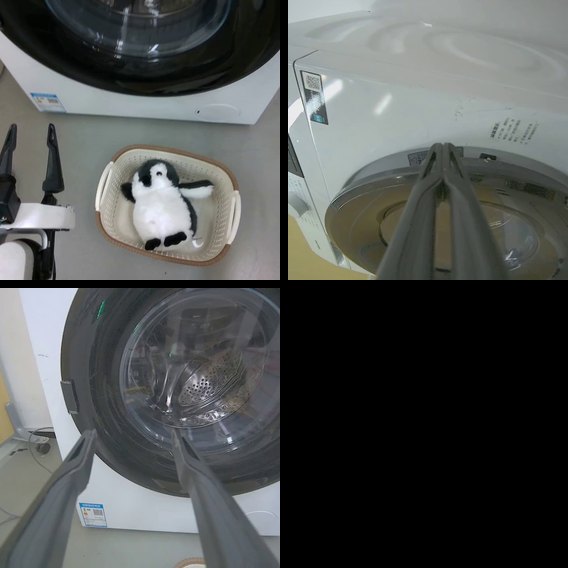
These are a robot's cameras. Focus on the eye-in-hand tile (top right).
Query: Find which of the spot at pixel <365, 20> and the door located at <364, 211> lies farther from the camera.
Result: the spot at pixel <365, 20>
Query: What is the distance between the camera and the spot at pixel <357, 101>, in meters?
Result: 0.219 m
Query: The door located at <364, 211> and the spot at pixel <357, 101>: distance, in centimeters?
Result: 17.1 cm
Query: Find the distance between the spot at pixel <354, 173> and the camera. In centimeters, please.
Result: 30.1 cm
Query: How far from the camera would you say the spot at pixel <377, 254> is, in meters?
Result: 0.417 m
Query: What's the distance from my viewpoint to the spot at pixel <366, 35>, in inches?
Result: 13.2 in
